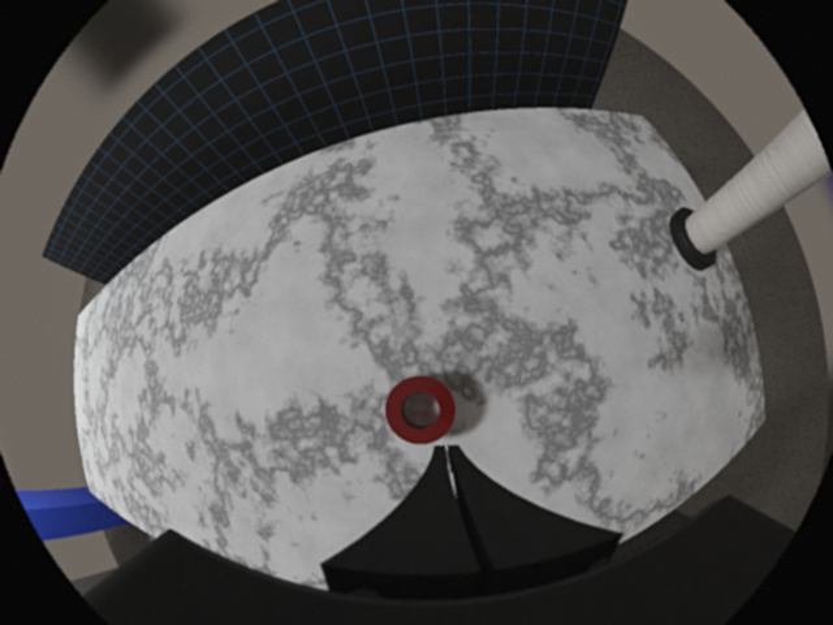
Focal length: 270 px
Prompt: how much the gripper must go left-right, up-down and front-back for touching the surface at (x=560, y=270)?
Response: It's 13.0 centimetres right, 10.0 centimetres up and 14.8 centimetres forward.

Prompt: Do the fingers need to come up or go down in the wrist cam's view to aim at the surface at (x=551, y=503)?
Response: Should be down.

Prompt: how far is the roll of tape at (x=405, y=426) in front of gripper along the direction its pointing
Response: I'd say 11.4 centimetres.

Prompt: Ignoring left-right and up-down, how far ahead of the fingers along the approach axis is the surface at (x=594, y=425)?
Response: Estimated 11.1 centimetres.

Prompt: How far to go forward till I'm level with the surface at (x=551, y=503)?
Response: Close to 9.9 centimetres.

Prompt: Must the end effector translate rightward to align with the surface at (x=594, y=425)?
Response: yes

